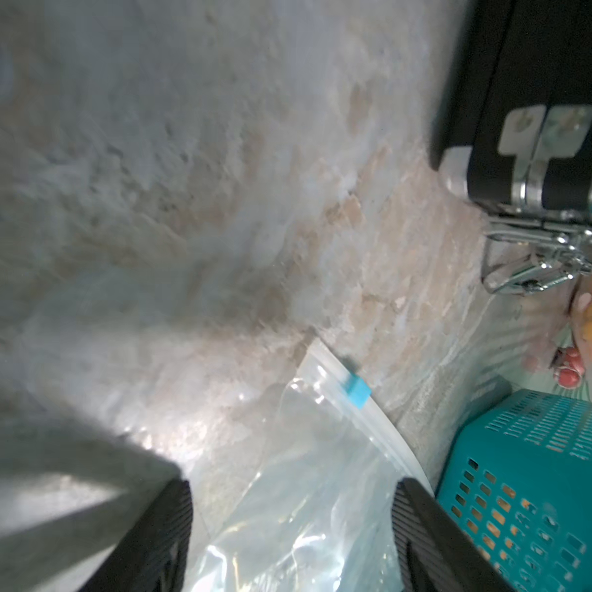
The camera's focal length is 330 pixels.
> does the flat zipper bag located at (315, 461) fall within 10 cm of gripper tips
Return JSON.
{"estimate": true}
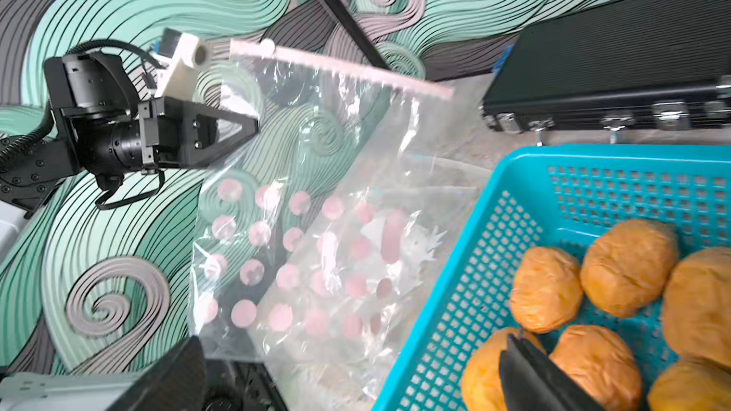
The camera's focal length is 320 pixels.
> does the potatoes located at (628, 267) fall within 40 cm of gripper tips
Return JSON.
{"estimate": true}
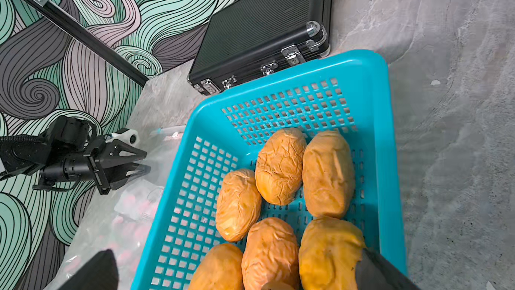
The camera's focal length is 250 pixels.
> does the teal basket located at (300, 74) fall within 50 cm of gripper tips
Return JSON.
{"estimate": true}
